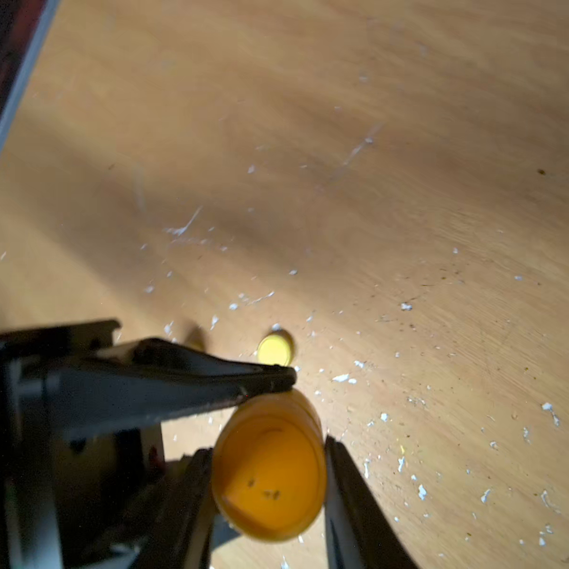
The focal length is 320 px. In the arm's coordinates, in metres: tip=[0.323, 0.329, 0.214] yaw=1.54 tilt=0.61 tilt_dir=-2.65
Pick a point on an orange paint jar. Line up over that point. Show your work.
Orange paint jar: at (270, 475)
Going straight down, the gripper lands at: (260, 463)
Offset right in the image ≈ 0.006 m
Offset up in the image ≈ 0.002 m
Image right, in the arm's axes = (cos(yaw), sin(yaw)) = (cos(1.54), sin(1.54)) = (0.031, 1.000)
Image up, in the arm's axes = (-sin(yaw), cos(yaw)) = (-1.000, 0.031)
Move = offset right * image right + offset up * image up = 0.006 * (0.031, 1.000) + 0.002 * (-1.000, 0.031) = (-0.002, 0.006) m
Target = tip + move = (0.323, 0.329) + (-0.002, 0.006) = (0.321, 0.335) m
Distance to move = sqrt((-0.002)^2 + 0.006^2) = 0.006 m
Already lined up (within 0.02 m)? 0.006 < 0.02, so yes
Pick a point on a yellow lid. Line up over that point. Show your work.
Yellow lid: at (276, 350)
Going straight down, the gripper lands at: (260, 463)
Offset right in the image ≈ -0.054 m, after correcting for the viewing angle (in raw pixels, the point is right of the landing spot)
Offset up in the image ≈ 0.002 m
Image right, in the arm's axes = (cos(yaw), sin(yaw)) = (cos(1.54), sin(1.54)) = (0.031, 1.000)
Image up, in the arm's axes = (-sin(yaw), cos(yaw)) = (-1.000, 0.031)
Move = offset right * image right + offset up * image up = -0.054 * (0.031, 1.000) + 0.002 * (-1.000, 0.031) = (-0.004, -0.054) m
Target = tip + move = (0.323, 0.329) + (-0.004, -0.054) = (0.319, 0.275) m
Distance to move = sqrt((-0.004)^2 + (-0.054)^2) = 0.054 m
Already lined up (within 0.02 m)? 0.054 >= 0.02, so no
